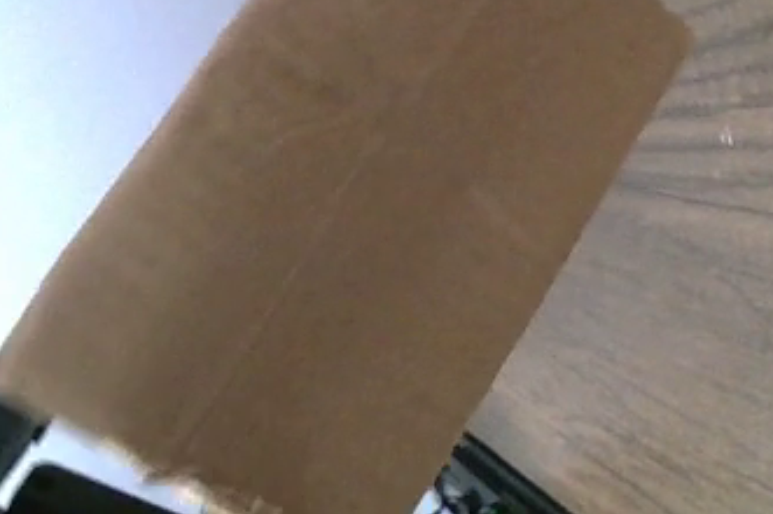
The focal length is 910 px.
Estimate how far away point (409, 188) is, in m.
0.12
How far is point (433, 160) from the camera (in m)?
0.12
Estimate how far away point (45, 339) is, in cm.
9.9
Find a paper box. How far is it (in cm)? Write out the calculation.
Position in the image: (286, 311)
Endpoints: (190, 84), (533, 309)
Apparent size = sqrt((533 - 190)**2 + (309 - 84)**2) = 410 px
Physical size ~ 5.1 cm
Distance = focal length * physical size / apparent size = 910 * 5.1 / 410 = 11.3 cm
